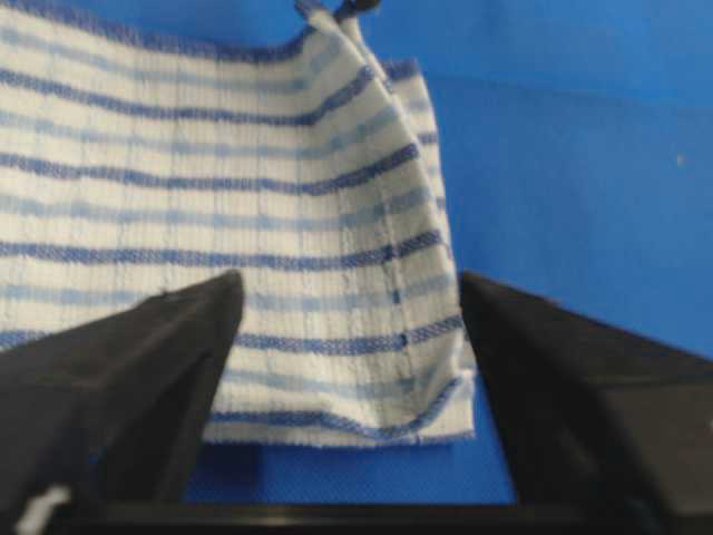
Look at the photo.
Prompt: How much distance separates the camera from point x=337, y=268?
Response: The camera is 214 mm from point x=337, y=268.

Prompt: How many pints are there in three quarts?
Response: There are six pints in three quarts.

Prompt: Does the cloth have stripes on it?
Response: Yes, the cloth is striped.

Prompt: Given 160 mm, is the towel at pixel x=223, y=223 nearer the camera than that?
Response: No.

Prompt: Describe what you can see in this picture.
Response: A pale cloth with light and dark blue stripes lies on a plain blue surface, with its right side folded over. Two dark, blurry gripper fingers reach in from the bottom left and bottom right. A small dark object is partly visible at the top edge, by the cloth's upper corner.

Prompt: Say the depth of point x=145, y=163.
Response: Depth: 215 mm.

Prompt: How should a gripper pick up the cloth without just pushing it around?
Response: Pinch a raised fold or an edge between the fingers, then lift slowly so the fabric doesn't bunch up or slip.

